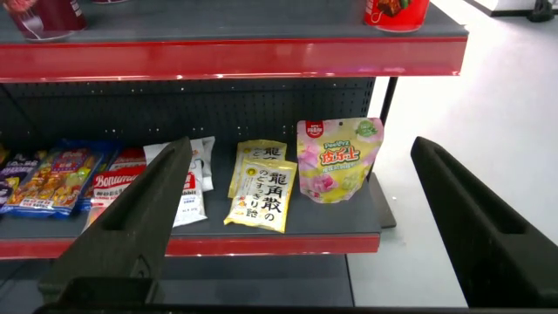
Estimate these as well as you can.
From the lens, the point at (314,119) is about 30.2 in away.
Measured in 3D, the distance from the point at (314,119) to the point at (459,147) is 45.0 in.
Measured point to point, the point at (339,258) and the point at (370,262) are 6.3 in apart.
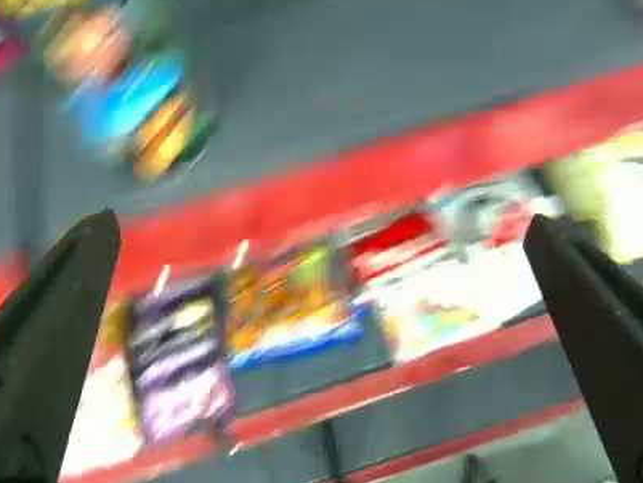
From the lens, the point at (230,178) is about 11.3 in away.
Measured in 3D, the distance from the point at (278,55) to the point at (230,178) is 4.1 in.
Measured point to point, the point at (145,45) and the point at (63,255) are 6.1 in apart.
